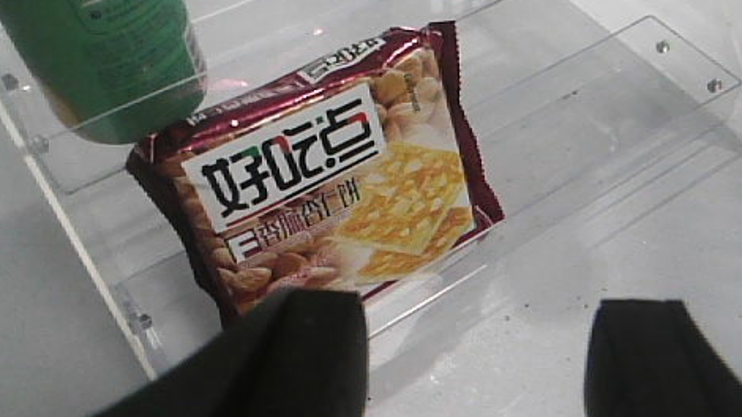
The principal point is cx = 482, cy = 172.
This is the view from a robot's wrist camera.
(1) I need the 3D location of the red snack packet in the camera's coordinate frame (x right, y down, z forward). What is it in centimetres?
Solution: -6.2, 0.3, 32.8
